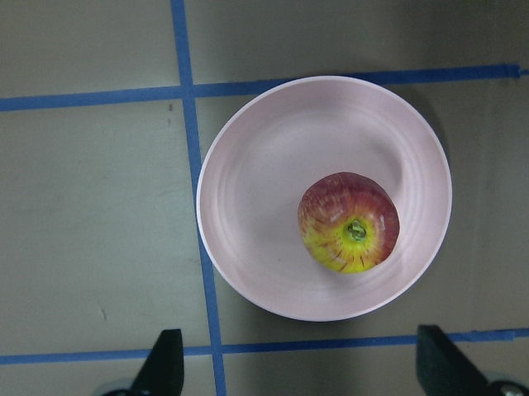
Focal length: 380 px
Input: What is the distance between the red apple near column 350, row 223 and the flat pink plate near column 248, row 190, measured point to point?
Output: 3.8 inches or so.
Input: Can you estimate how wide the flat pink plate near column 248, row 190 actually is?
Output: It's about 7.7 inches across.
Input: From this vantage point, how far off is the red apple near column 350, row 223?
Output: Its depth is about 10.1 inches.
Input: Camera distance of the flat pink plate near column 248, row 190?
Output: Close to 12.5 inches.
